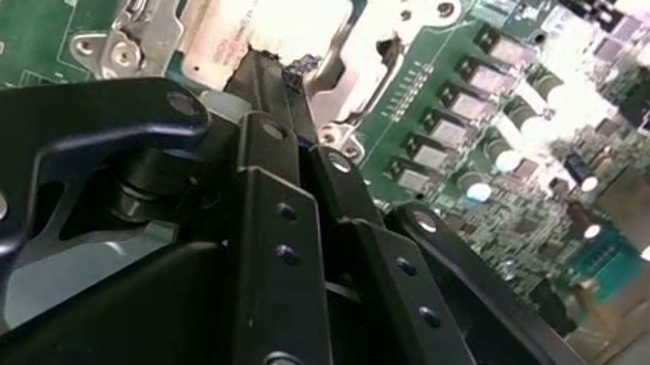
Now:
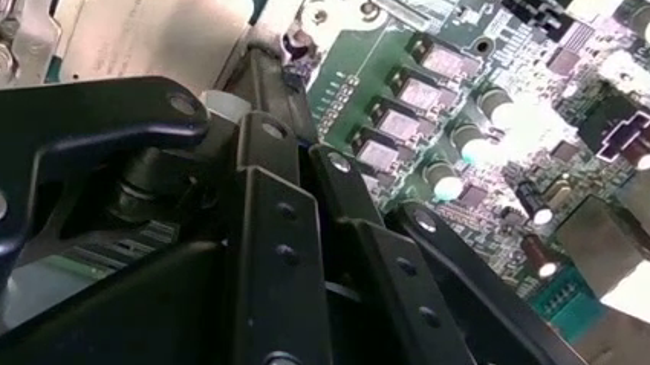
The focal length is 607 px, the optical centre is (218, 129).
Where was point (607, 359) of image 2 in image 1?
[644, 309]
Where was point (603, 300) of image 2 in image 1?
[642, 255]
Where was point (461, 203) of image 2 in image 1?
[515, 175]
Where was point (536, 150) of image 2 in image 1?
[582, 127]
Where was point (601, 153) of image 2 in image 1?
[642, 127]
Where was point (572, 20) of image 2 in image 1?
[622, 15]
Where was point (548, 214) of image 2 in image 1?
[594, 182]
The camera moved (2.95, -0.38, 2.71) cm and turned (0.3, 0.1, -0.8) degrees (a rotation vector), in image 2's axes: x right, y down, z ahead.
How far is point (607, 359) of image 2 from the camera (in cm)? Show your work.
Same point in image 1: (644, 309)
Lens distortion: too large to triangulate
Depth by eye ≈ 18.2 cm
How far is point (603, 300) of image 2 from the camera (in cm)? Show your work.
Same point in image 1: (642, 255)
Lens distortion: too large to triangulate
Depth by eye ≈ 16.3 cm
